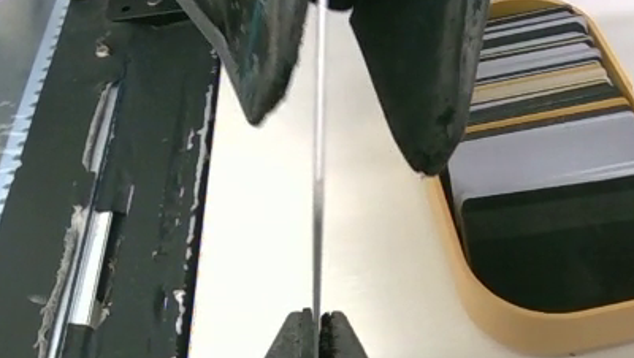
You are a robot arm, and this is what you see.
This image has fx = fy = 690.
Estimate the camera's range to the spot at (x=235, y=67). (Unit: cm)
The spot at (x=235, y=67) sits about 13.4cm away.
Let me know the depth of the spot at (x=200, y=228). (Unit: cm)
Roughly 36.3cm from the viewpoint.
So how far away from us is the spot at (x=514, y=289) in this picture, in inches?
Maybe 11.4in.
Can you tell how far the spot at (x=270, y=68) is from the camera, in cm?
Close to 12.0cm.
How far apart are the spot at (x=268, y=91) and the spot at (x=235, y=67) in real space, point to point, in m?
Roughly 0.016m in a straight line.
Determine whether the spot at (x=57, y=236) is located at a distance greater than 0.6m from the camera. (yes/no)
No.
